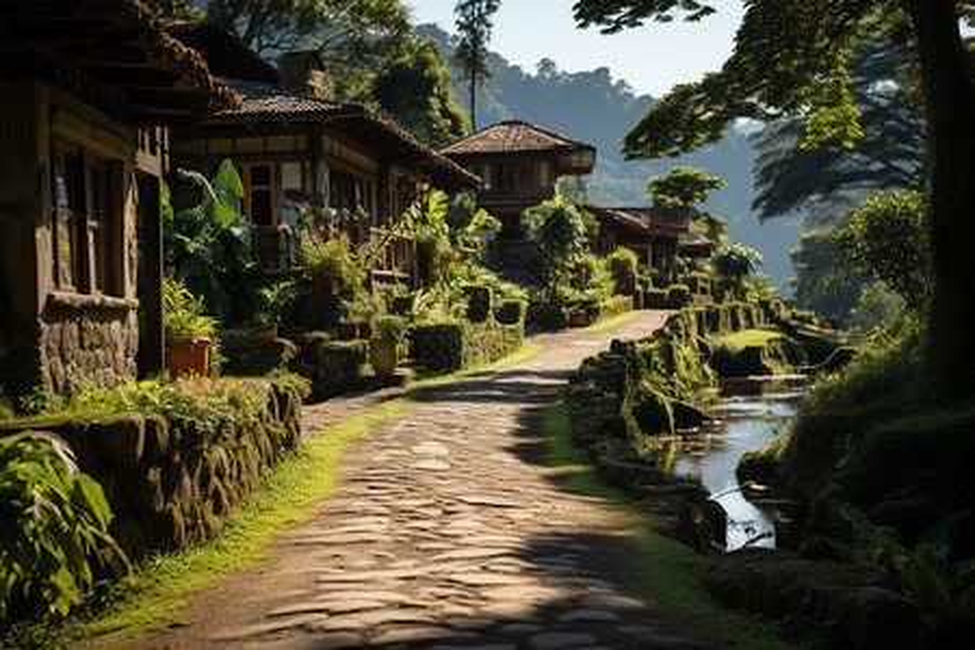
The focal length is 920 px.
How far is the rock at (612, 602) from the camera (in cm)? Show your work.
Edge pixels: (579, 601), (646, 605)
True span ≈ 33.3 cm
Span in pixels = sqrt((646 - 579)^2 + (605 - 601)^2) = 67 px
Depth = focal length * true span / span in pixels = 920 * 33.3 / 67 = 457.3 cm
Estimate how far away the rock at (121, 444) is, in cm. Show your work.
Edge pixels: (91, 430), (145, 430)
True span ≈ 29.5 cm
Span in pixels = 145 - 91 = 54 px
Depth = focal length * true span / span in pixels = 920 * 29.5 / 54 = 502.6 cm
